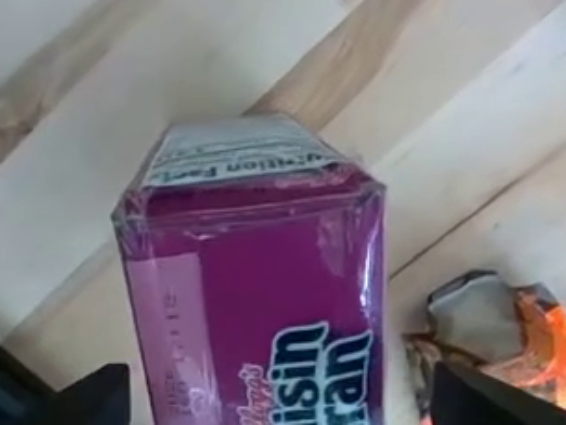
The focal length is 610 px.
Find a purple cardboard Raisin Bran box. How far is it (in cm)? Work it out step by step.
Location: (260, 344)
Edges: (139, 352), (383, 314)
Size in pixels = sqrt((383 - 139)^2 + (352 - 314)^2) = 247 px
Physical size: about 3.9 cm
Depth = focal length * physical size / size in pixels = 610 * 3.9 / 247 = 9.6 cm
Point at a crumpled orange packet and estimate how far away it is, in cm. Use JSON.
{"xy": [516, 360], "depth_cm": 20.2}
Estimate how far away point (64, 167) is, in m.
0.21
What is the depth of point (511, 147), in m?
0.21
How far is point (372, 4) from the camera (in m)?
0.19
